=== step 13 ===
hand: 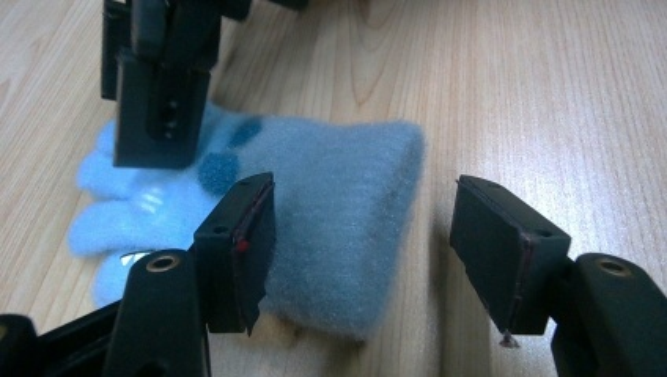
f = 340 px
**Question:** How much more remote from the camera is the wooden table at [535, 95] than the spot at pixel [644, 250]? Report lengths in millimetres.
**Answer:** 30

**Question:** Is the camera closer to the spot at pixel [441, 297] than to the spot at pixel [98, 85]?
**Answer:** Yes.

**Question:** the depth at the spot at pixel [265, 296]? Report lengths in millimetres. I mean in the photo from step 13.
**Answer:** 80

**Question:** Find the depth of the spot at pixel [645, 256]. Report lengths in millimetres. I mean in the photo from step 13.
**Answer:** 97

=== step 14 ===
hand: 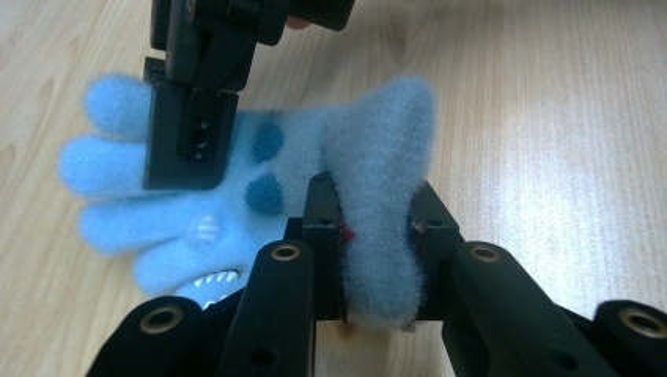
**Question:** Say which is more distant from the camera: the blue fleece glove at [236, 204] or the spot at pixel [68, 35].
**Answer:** spot at pixel [68, 35]

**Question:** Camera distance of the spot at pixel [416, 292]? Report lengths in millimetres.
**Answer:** 77

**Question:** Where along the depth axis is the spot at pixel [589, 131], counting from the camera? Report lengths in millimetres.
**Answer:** 135

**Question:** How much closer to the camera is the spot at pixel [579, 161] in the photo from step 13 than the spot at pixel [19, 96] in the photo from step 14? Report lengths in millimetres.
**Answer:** 107

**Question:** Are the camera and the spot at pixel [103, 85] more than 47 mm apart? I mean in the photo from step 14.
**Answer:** Yes.

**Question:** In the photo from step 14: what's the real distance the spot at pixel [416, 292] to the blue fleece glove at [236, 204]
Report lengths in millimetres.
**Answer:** 60

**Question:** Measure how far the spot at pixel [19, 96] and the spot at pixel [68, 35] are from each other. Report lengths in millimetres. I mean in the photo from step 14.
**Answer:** 54

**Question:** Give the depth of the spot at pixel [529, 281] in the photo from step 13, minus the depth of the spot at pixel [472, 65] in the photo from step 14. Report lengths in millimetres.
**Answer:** -93

